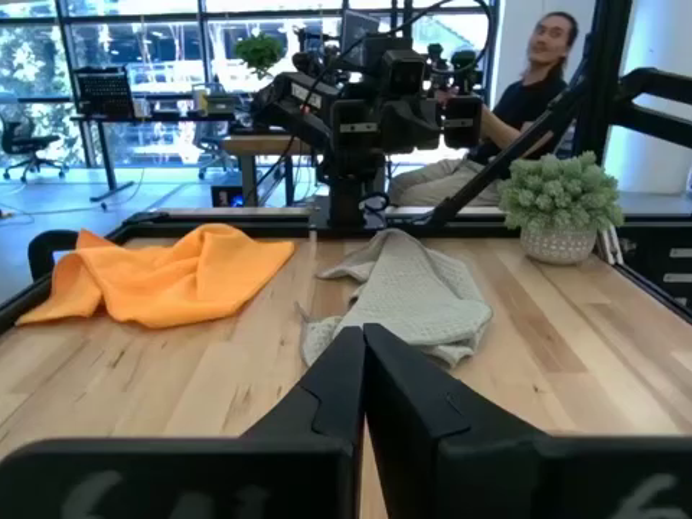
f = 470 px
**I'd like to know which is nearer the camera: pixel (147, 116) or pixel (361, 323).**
Pixel (361, 323).

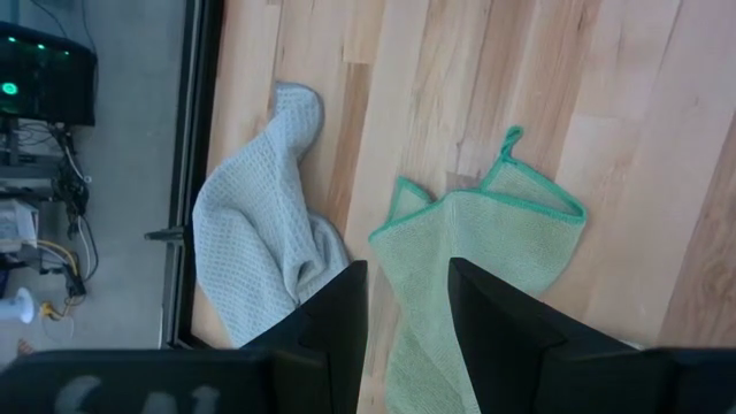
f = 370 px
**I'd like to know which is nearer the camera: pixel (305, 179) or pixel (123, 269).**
Pixel (305, 179).

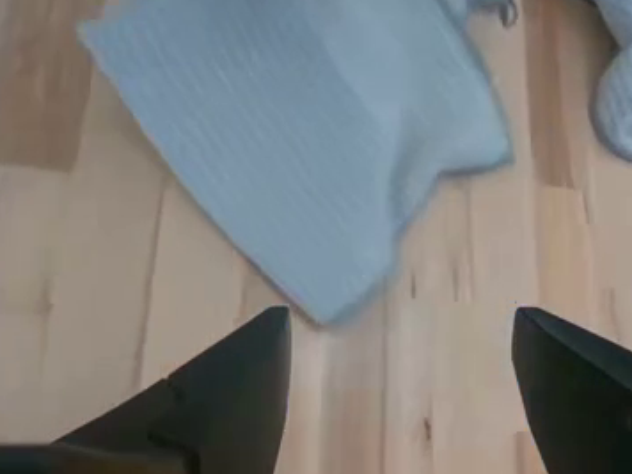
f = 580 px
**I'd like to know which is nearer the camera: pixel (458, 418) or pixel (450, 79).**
Pixel (458, 418).

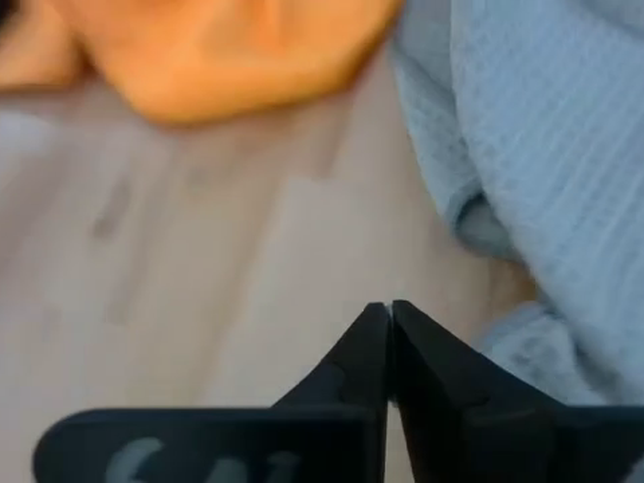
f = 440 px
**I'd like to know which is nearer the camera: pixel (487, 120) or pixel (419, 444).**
Pixel (419, 444).

